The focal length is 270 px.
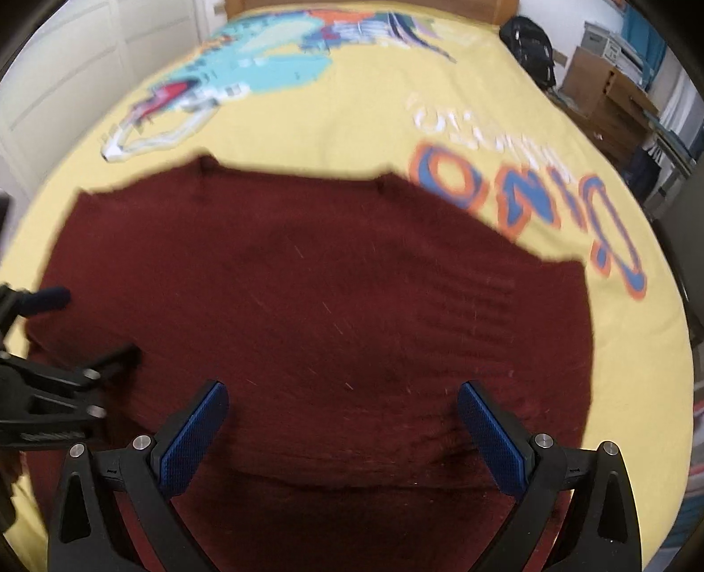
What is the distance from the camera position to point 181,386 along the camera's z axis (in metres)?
0.121

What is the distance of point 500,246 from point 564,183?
224 mm

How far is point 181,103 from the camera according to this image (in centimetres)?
34.3

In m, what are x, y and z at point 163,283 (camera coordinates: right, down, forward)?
(-0.122, -0.003, 0.149)

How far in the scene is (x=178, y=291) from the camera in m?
0.147

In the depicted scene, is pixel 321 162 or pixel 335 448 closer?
pixel 335 448

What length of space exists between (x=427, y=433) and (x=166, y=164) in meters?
0.358

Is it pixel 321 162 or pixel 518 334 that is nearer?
pixel 518 334

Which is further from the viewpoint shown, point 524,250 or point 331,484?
point 524,250

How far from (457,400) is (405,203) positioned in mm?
138

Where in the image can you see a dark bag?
(529, 42)

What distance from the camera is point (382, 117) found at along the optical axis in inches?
11.34

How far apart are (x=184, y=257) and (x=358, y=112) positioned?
26.4 centimetres

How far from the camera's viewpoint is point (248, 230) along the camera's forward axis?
0.168 m

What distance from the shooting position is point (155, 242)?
0.533 feet

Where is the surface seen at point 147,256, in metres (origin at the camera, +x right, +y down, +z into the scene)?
(-0.146, -0.023, 0.157)

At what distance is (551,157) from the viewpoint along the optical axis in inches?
12.09

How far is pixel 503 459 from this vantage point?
65 mm
